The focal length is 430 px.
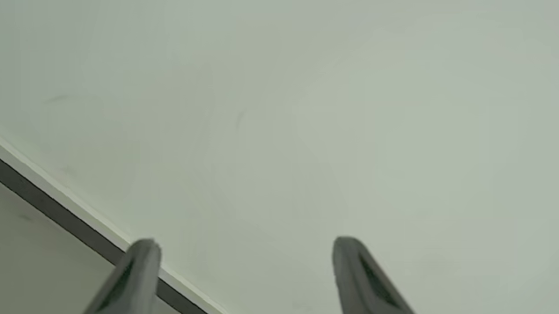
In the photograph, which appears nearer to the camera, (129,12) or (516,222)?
(129,12)

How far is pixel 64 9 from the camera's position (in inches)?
22.43

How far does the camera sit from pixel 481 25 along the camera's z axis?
1.993ft

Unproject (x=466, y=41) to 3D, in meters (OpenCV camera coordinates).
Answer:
(0.245, -0.150, 0.615)

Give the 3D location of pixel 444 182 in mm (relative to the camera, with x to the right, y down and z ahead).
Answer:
(260, 42, 709)

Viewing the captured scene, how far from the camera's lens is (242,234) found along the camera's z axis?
0.74 m

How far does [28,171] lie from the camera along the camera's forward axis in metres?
0.66

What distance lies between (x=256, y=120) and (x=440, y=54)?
0.26 meters

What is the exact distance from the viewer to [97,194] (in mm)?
694

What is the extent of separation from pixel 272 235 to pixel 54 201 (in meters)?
0.38

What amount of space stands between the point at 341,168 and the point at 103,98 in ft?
1.23

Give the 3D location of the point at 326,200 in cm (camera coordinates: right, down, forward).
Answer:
(7.6, 7.3, 71.6)

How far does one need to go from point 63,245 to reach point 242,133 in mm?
369

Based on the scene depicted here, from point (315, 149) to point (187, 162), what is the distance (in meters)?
0.20

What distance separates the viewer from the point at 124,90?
621 millimetres

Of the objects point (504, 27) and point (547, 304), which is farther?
point (547, 304)

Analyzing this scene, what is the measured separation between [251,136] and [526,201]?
1.512 feet

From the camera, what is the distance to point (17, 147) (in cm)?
65.0

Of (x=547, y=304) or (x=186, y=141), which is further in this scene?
(x=547, y=304)

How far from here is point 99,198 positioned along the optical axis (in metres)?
0.70

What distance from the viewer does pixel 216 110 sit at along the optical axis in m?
0.64
